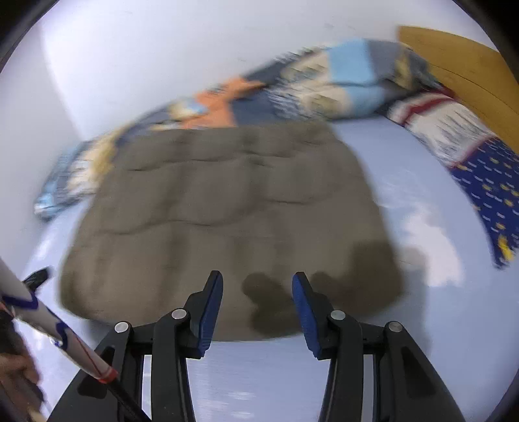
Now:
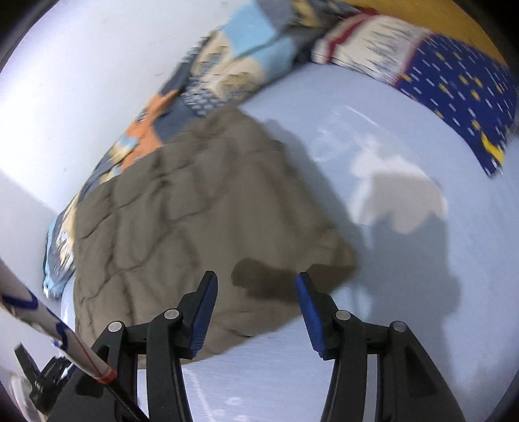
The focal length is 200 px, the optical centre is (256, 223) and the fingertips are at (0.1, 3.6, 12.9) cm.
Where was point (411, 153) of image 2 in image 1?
[447, 228]
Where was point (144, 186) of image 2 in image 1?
[229, 153]
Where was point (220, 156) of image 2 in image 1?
[323, 165]
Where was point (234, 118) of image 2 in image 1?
[330, 137]
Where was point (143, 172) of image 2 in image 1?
[231, 140]
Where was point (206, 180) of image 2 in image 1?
[309, 179]
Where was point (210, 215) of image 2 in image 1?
[307, 210]
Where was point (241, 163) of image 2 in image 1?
[343, 180]
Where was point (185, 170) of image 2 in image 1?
[283, 160]
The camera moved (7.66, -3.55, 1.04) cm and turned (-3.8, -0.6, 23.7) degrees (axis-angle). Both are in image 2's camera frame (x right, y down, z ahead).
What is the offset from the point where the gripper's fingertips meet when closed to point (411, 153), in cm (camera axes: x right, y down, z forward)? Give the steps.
In image 1: (447, 228)
Lens distortion: too large to triangulate
Estimated depth ≈ 18.2 cm
Right of the camera ≈ 19.5 cm
Down from the camera ≈ -8.8 cm
Offset = (right, down, depth) - fingertips = (19.5, -8.8, 18.2) - (0.1, 3.6, 12.9) = (19.4, -12.4, 5.3) cm
If I closed now, would that point be between the fingertips? no
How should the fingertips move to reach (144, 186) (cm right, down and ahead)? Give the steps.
In image 1: (229, 153)
Lens distortion: too large to triangulate
Estimated depth ≈ 21.6 cm
Right of the camera ≈ -13.7 cm
Down from the camera ≈ -4.6 cm
Offset = (right, down, depth) - fingertips = (-13.7, -4.6, 21.6) - (0.1, 3.6, 12.9) = (-13.8, -8.2, 8.7) cm
If I closed now, would that point be between the fingertips? no
